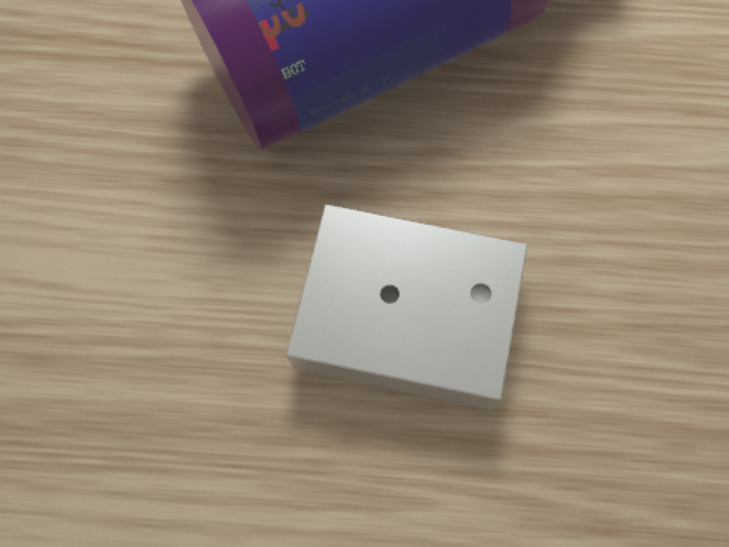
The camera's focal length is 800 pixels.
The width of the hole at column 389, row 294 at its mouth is 0.7 cm.
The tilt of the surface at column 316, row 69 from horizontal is 60 deg.
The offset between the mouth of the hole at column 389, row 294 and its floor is 0.9 cm.
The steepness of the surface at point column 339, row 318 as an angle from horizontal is 0 deg.
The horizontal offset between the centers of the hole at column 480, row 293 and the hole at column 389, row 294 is 3.0 cm.
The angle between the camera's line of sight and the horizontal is 72 deg.
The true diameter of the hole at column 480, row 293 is 0.7 cm.
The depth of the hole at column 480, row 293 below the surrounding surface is 0.4 cm.
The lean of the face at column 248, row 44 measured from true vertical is 58 deg.
